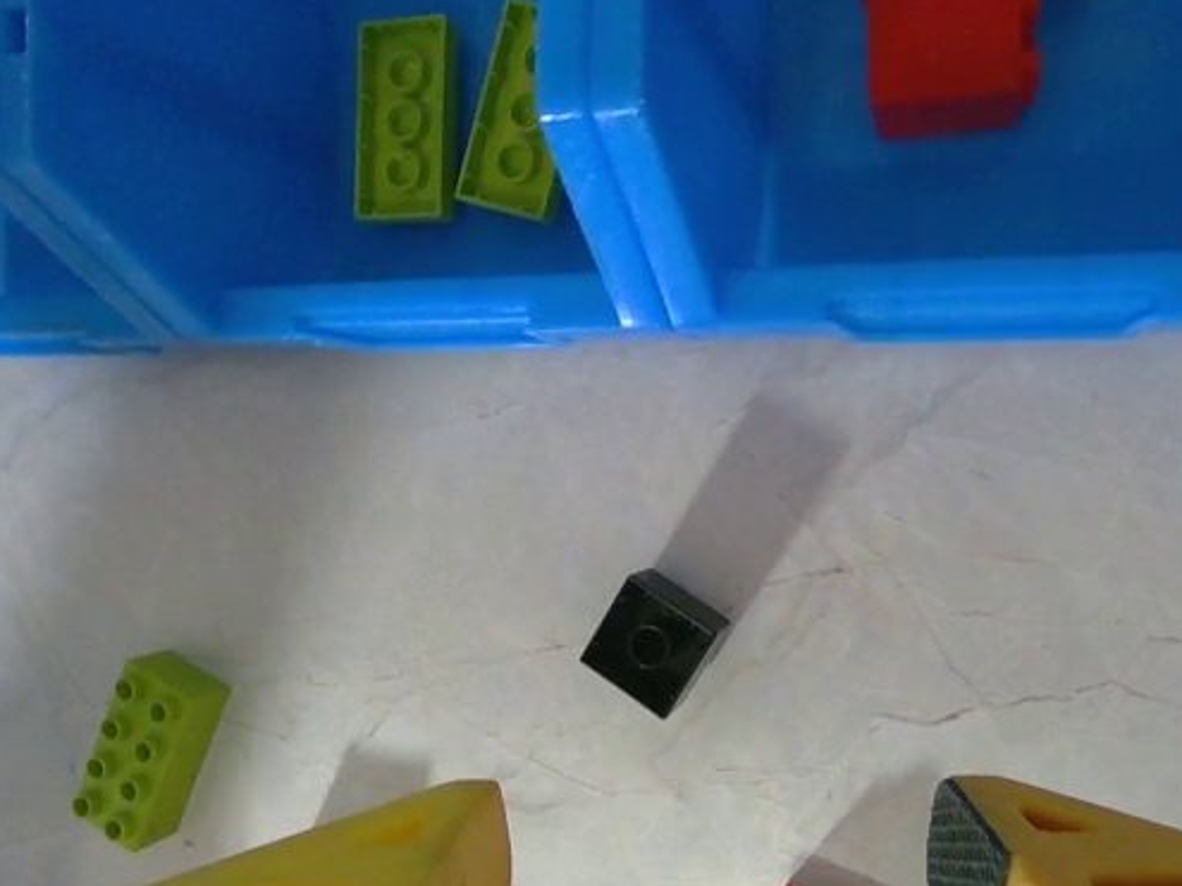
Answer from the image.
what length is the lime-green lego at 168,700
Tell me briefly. The overall length of the lime-green lego at 168,700 works out to 6.7 cm.
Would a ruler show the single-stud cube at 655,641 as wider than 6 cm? no
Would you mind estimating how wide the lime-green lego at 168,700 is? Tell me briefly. The lime-green lego at 168,700 is approximately 3.5 cm in width.
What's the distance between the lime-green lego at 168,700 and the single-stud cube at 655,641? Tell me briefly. From the lime-green lego at 168,700 to the single-stud cube at 655,641 it is 18.2 cm.
